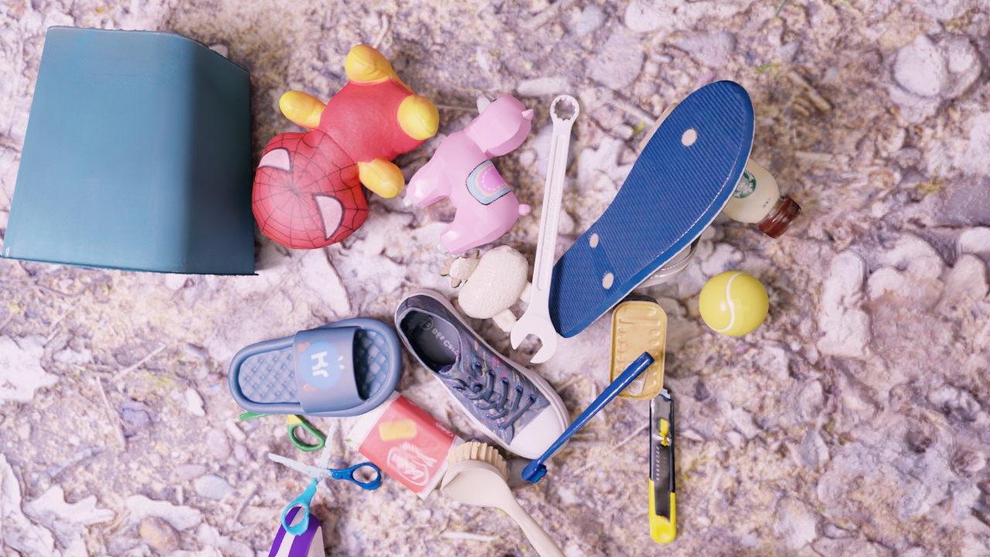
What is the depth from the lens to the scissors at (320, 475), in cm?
78.4
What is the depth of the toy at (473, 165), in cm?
72.0
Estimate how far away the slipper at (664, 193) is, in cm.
66.2
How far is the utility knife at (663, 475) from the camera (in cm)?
75.5
